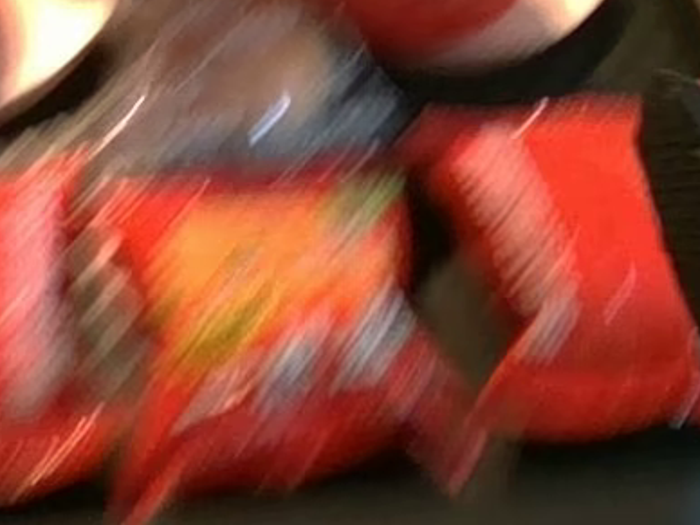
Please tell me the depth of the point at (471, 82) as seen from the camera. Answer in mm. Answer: 373 millimetres
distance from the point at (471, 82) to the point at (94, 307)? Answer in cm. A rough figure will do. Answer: 14 centimetres
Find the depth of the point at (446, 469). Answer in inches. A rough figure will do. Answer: 12 inches
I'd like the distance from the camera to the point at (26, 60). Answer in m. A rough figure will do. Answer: 0.38 metres
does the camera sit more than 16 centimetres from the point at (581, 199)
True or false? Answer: true
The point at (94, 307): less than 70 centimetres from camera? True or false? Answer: true
